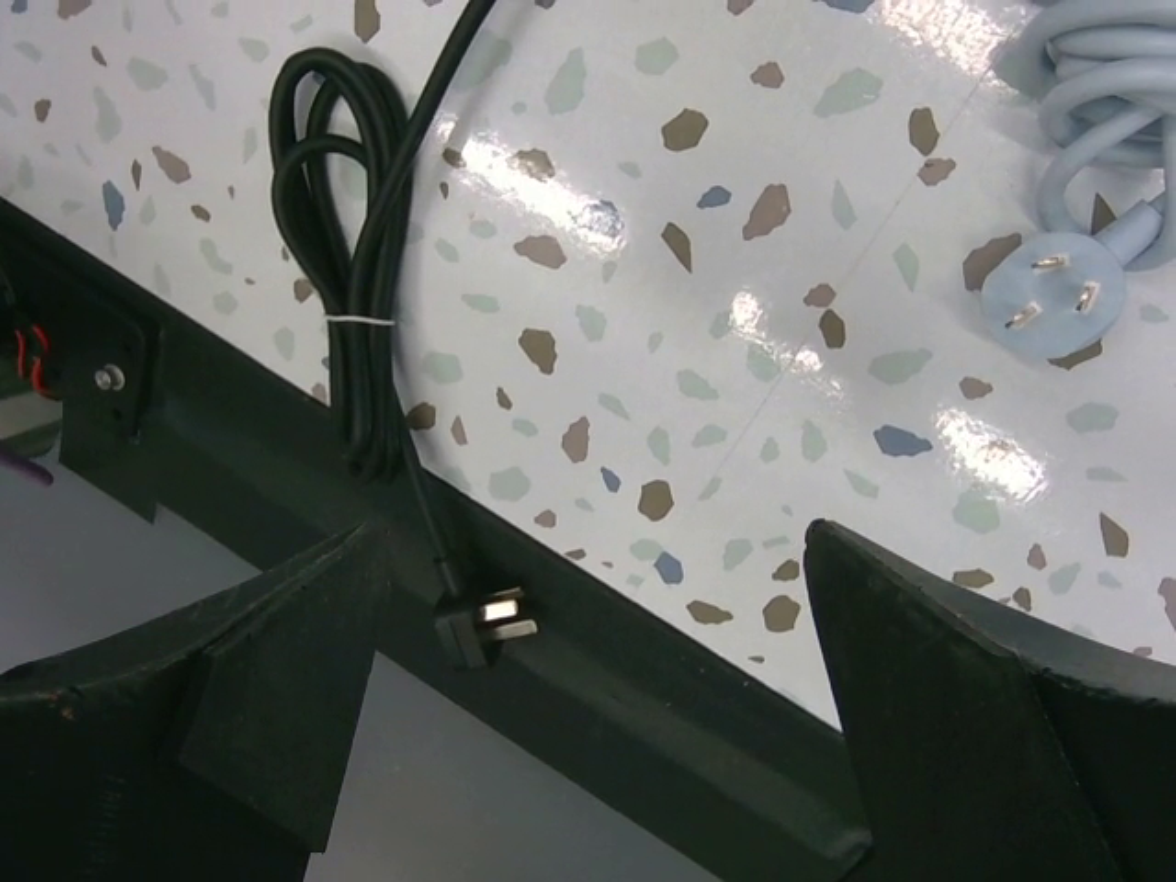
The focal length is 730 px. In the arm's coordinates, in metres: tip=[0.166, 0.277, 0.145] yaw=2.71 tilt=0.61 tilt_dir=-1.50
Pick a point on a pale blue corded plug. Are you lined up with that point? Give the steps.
Pale blue corded plug: at (1051, 302)
Spot straight below the gripper: (716, 380)
Offset right in the picture ≈ 0.100 m
Offset up in the picture ≈ 0.038 m
Picture right, in the arm's axes = (cos(yaw), sin(yaw)) = (cos(2.71), sin(2.71)) = (-0.908, 0.418)
Picture up, in the arm's axes = (-sin(yaw), cos(yaw)) = (-0.418, -0.908)
Move = offset right × picture right + offset up × picture up = 0.100 × (-0.908, 0.418) + 0.038 × (-0.418, -0.908) = (-0.107, 0.007) m
New position = tip + move = (0.166, 0.277) + (-0.107, 0.007) = (0.059, 0.284) m
Distance to move = √((-0.107)² + 0.007²) = 0.107 m
Lined up (within 0.02 m)? 0.107 ≥ 0.02, so no
